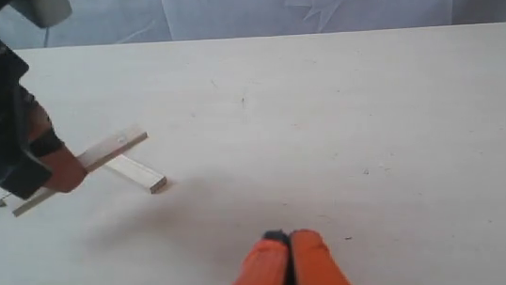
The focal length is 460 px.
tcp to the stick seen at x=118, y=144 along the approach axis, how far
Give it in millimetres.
around 245 mm
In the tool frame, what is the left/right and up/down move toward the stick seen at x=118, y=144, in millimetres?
left by 135 mm, down by 58 mm
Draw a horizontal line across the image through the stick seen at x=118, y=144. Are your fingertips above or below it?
below
